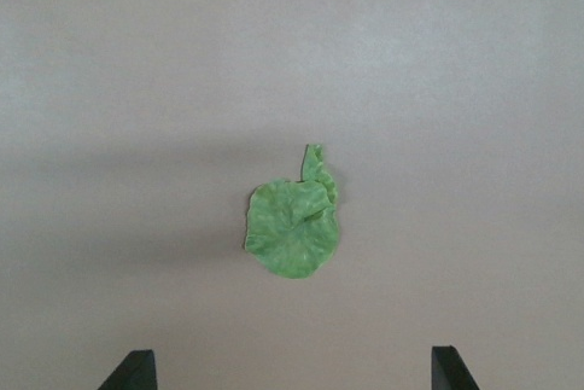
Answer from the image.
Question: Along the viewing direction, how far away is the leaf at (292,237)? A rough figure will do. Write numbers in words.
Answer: Five hundred ten millimetres

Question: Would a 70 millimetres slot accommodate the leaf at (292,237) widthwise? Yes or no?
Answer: No

